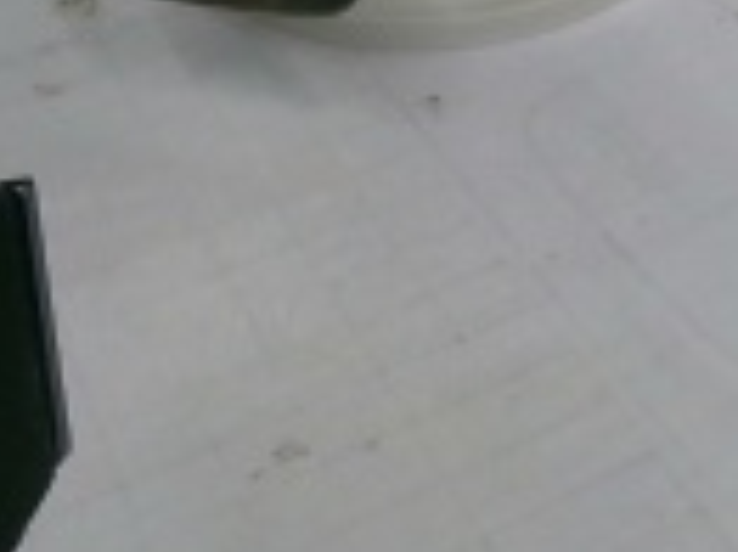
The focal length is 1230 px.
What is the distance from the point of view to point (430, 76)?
420 millimetres

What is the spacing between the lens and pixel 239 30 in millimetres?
453

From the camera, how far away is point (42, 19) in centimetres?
47.0

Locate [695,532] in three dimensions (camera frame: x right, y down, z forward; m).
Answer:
(0.077, 0.060, 0.286)

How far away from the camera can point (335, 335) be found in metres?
0.343

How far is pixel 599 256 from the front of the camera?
35.1 cm

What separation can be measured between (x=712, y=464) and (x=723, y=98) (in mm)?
148

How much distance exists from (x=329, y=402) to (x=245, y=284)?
5.2 cm

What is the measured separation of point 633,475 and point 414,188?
0.404ft

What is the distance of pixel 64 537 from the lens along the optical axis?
307 mm

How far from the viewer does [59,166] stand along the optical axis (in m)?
0.408

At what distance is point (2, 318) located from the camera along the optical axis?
0.279 feet

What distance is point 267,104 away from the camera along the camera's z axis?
1.372 ft

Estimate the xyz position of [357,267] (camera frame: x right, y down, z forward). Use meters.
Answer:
(-0.002, -0.003, 0.359)

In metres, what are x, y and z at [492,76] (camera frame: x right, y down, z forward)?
(0.043, -0.069, 0.417)

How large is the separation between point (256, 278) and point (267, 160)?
5.2 centimetres
